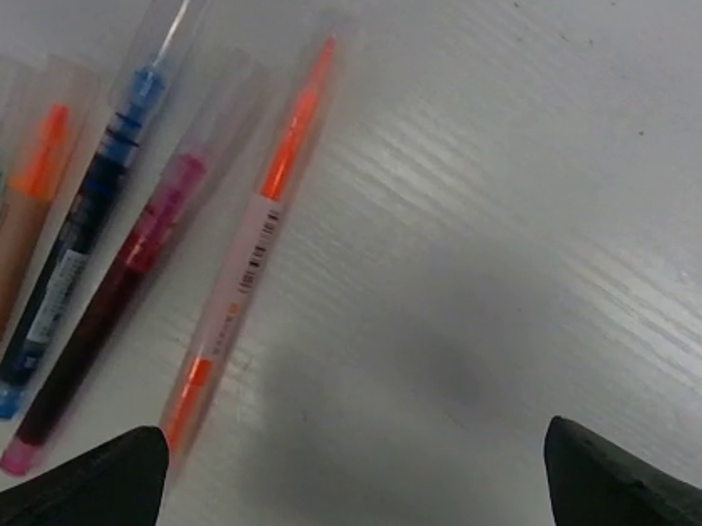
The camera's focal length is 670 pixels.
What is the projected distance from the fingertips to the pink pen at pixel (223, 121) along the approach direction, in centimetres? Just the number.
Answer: 8.6
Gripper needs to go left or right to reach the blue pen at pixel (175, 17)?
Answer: left
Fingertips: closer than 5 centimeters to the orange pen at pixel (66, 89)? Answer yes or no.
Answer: no
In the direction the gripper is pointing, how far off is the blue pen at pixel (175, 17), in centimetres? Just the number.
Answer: 10.6
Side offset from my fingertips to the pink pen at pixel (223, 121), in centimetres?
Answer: left by 3.7
